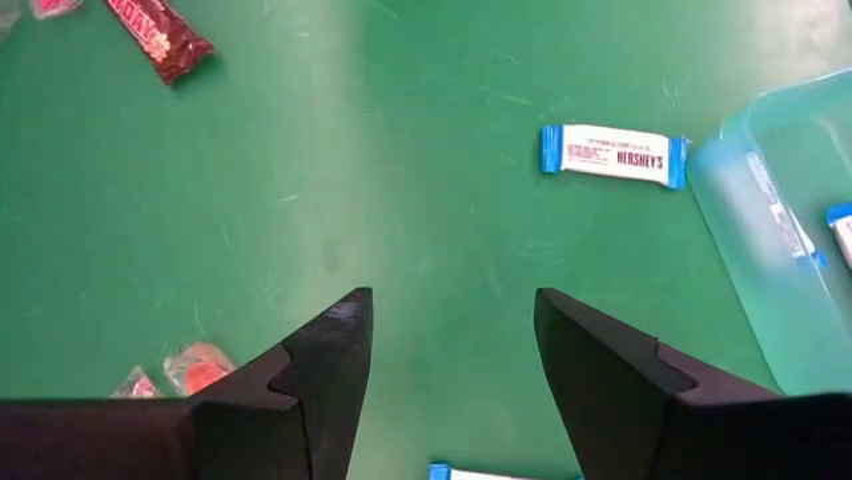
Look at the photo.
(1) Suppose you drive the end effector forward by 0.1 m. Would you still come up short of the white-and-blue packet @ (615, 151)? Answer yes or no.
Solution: Yes.
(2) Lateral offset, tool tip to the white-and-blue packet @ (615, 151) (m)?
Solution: Right: 0.112 m.
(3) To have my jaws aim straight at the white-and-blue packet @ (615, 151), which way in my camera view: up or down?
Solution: Up.
